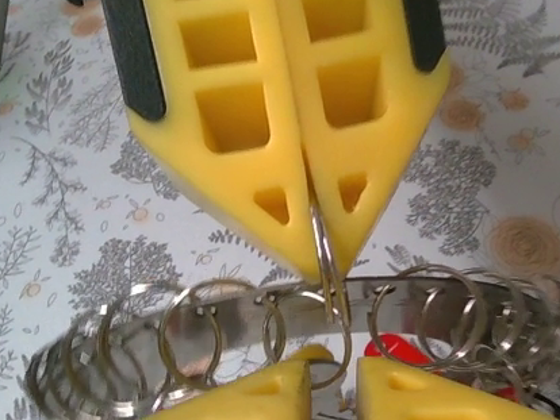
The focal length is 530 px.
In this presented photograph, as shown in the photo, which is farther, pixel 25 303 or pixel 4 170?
pixel 4 170

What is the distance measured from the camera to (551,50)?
0.367 meters

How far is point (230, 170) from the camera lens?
0.081m

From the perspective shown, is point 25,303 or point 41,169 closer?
point 25,303

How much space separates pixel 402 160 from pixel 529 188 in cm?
25.8

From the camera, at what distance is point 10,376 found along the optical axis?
0.947ft

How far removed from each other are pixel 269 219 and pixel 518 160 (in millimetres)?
281

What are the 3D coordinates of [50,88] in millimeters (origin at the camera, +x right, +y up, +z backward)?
(-178, 95, -421)

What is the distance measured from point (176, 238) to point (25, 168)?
132 mm

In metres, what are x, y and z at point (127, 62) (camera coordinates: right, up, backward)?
(-0.023, 0.022, -0.080)

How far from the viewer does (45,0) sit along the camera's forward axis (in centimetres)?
49.9

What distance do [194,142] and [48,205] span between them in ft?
0.995

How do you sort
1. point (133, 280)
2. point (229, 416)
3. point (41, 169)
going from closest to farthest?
point (229, 416) < point (133, 280) < point (41, 169)

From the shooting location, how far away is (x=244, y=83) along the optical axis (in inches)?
3.12

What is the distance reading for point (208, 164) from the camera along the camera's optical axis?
0.265 ft

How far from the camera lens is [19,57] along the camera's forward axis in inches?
17.77

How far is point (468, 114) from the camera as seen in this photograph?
34.4 centimetres

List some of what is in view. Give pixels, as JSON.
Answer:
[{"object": "keyring", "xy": [236, 322]}, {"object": "small ring", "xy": [323, 255]}]
